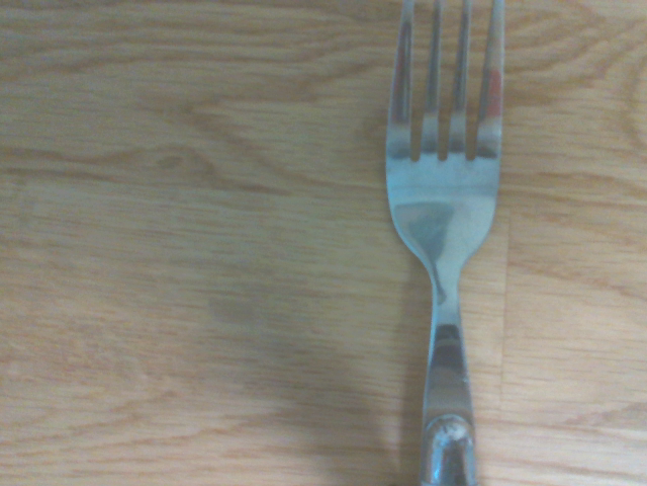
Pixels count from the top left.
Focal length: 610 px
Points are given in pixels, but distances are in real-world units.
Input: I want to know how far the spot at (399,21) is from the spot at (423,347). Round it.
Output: 0.08 m.
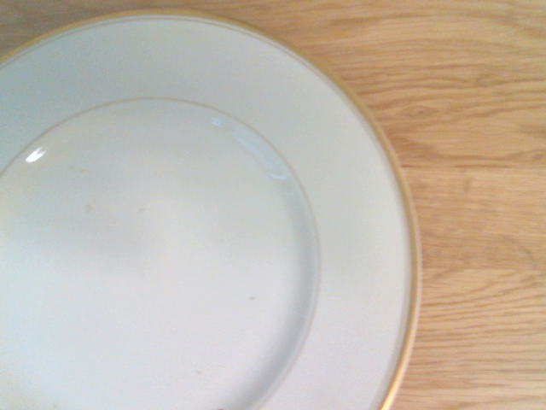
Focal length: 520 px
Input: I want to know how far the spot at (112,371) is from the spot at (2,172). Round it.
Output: 0.11 m.
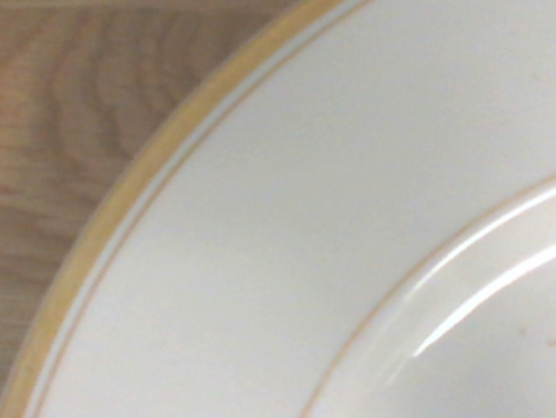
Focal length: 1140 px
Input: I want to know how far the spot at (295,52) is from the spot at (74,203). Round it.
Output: 0.05 m.
